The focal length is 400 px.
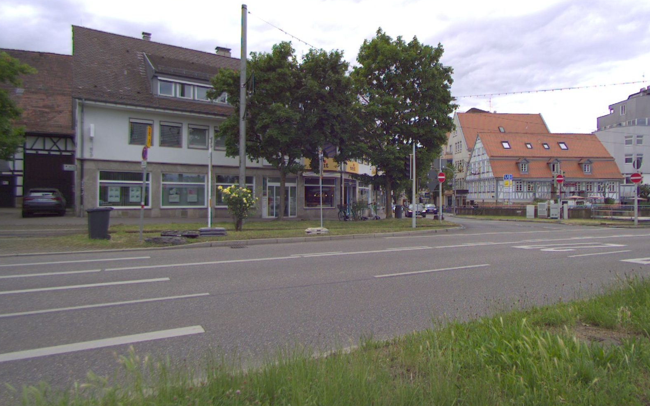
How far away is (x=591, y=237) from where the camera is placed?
1404 cm

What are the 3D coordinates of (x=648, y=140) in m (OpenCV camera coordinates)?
(52.31, -9.74, 62.56)

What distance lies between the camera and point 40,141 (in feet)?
115

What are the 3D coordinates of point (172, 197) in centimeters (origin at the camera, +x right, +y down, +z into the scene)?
(-955, -35, 2596)

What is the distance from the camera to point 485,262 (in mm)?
8622

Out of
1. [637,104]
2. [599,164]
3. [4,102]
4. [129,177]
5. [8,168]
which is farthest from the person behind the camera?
[637,104]

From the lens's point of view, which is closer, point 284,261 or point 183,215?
point 284,261

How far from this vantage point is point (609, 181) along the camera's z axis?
55045 millimetres

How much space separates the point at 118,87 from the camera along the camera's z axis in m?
24.1

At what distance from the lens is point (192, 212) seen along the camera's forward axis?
1034 inches

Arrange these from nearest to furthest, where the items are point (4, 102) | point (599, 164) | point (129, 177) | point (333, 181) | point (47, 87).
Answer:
point (4, 102), point (129, 177), point (333, 181), point (47, 87), point (599, 164)

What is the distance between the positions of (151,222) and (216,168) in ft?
27.7

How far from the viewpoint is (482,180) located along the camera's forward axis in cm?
5912

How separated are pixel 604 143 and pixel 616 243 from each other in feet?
220

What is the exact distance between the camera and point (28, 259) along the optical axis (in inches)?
357

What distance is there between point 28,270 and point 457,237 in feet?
39.3

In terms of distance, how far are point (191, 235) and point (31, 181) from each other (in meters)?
30.4

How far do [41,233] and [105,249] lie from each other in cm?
594

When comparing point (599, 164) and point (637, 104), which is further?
point (637, 104)

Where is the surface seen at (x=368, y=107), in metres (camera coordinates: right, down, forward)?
(2.45, -5.17, 22.57)

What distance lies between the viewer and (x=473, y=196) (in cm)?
6235

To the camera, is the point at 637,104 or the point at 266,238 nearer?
the point at 266,238

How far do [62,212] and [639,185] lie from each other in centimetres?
7121
